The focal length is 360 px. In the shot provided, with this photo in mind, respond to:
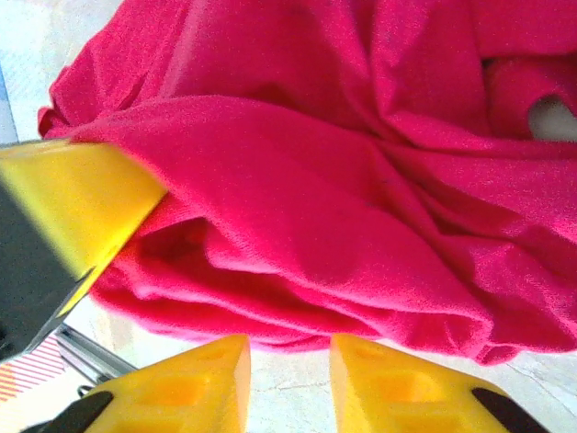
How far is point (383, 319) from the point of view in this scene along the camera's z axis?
13.5 cm

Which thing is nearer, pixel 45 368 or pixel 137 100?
pixel 137 100

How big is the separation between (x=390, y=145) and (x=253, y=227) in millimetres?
69

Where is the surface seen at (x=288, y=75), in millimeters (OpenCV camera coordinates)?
(0, -61, 156)

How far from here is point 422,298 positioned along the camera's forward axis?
0.121 m

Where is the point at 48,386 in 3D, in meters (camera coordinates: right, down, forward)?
(-0.455, 0.322, 0.670)

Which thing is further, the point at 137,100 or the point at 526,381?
the point at 137,100

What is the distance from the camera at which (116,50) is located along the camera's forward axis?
0.295m

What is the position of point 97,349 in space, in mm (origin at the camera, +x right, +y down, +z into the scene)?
(-285, 199, 531)

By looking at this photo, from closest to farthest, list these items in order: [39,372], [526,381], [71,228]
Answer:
1. [71,228]
2. [526,381]
3. [39,372]

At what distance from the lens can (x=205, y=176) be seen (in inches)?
4.07

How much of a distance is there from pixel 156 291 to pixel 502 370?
14.9 cm

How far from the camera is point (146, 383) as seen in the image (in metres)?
0.066

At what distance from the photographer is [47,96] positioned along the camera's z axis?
453mm

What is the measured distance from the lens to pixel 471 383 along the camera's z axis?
6.4cm

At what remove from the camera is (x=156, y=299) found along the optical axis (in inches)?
5.08

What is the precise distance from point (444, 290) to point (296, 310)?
0.173ft

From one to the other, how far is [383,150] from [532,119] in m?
0.050

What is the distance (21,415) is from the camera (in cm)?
63.8

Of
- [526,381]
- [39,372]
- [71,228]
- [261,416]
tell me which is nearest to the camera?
[71,228]

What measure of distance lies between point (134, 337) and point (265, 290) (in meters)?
0.361

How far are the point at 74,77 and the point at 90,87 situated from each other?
2.0 centimetres
